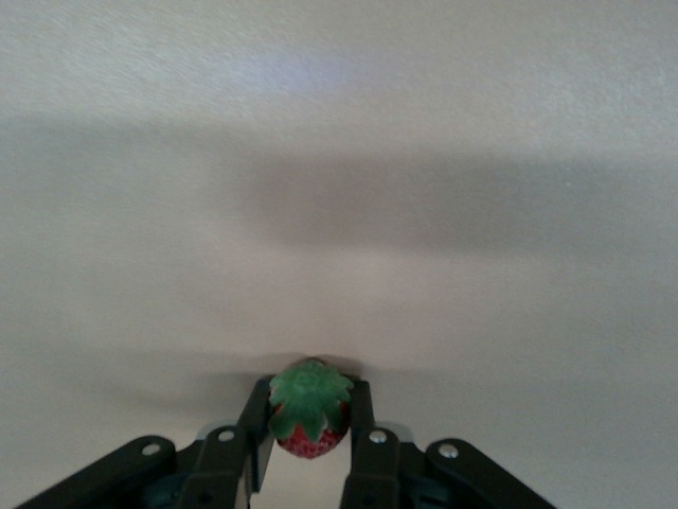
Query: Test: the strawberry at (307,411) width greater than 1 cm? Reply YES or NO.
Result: YES
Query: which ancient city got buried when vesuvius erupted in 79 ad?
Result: pompeii was buried by the eruption, along with nearby herculaneum.
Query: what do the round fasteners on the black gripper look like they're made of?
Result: shiny metal
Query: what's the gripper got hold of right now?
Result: a red strawberry with a green leafy top
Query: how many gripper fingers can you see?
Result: there are two gripper fingers in view.
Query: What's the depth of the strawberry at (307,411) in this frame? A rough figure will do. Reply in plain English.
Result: The depth is 14 cm.
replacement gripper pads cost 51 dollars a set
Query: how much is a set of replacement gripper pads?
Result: a set of replacement gripper pads costs 51 dollars.
